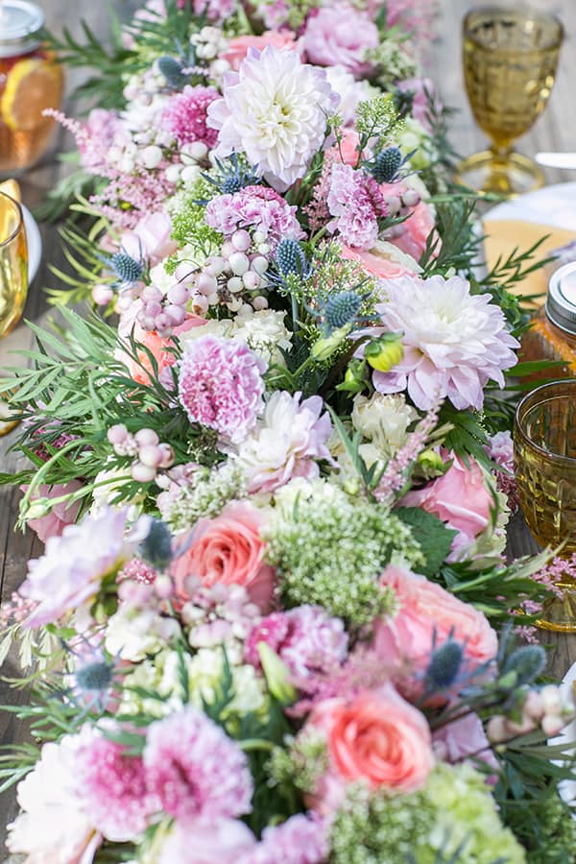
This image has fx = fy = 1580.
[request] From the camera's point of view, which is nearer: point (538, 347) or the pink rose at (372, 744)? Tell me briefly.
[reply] Looks like the pink rose at (372, 744).
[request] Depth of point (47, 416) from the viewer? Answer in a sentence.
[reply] It's 4.0 feet away.
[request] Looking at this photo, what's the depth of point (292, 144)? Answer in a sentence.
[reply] Its depth is about 4.0 feet.
